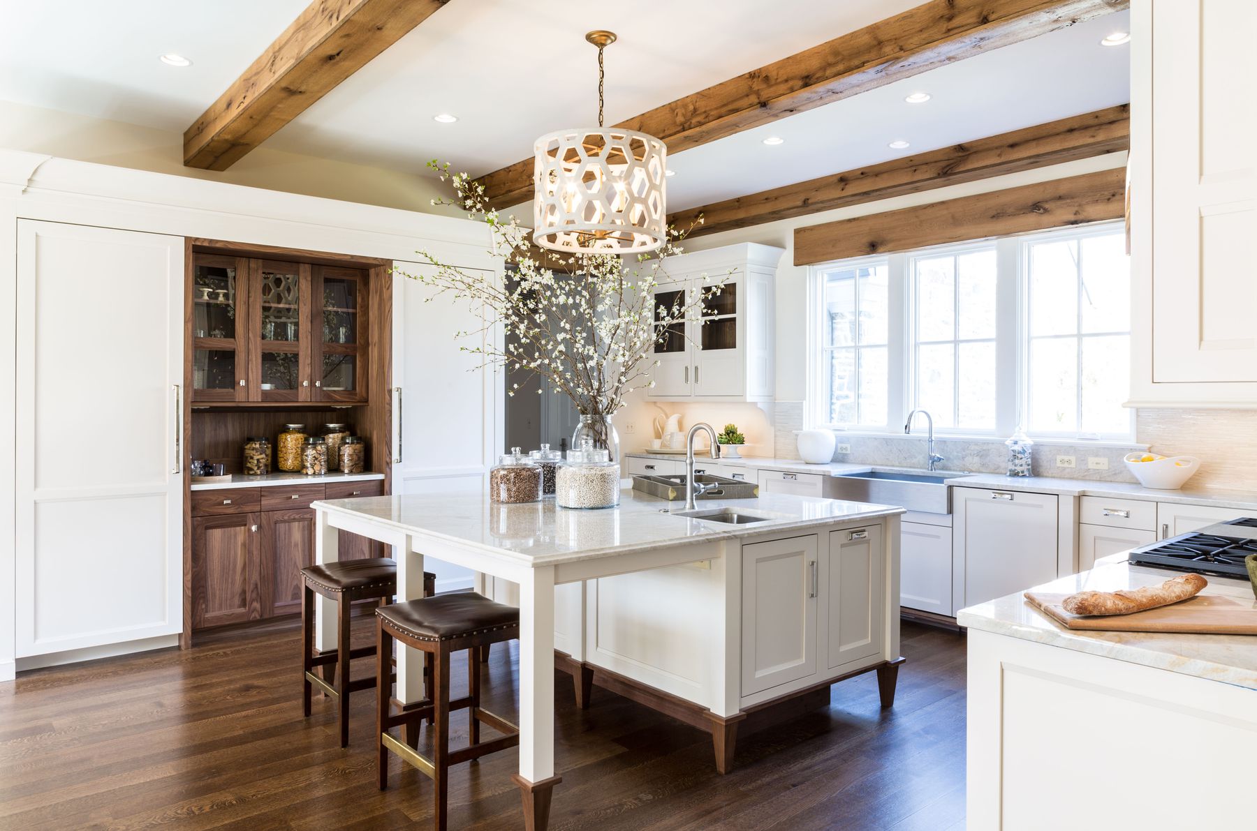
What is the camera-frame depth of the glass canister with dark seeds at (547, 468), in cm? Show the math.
Edges: (538, 449), (554, 494)
Physical span parallel to the image plane ~ 21.4 cm
Span in pixels = sqrt((554 - 538)**2 + (494 - 449)**2) = 48 px
Focal length ~ 810 px
Distance from the camera = focal length * physical span / span in pixels = 810 * 21.4 / 48 = 361.1 cm
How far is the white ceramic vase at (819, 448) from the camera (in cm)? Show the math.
Edges: (796, 445), (836, 445)
Physical span parallel to the image plane ~ 28.1 cm
Span in pixels = 836 - 796 = 40 px
Distance from the camera = focal length * physical span / span in pixels = 810 * 28.1 / 40 = 569.0 cm
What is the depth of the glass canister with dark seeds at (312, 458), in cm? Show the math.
Edges: (314, 436), (314, 475)
Physical span parallel to the image plane ~ 24.0 cm
Span in pixels = 475 - 436 = 39 px
Distance from the camera = focal length * physical span / span in pixels = 810 * 24.0 / 39 = 498.5 cm
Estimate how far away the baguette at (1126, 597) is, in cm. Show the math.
Edges: (1064, 610), (1206, 585)
Physical span parallel to the image plane ~ 29.1 cm
Span in pixels = sqrt((1206 - 1064)**2 + (610 - 585)**2) = 144 px
Distance from the camera = focal length * physical span / span in pixels = 810 * 29.1 / 144 = 163.7 cm
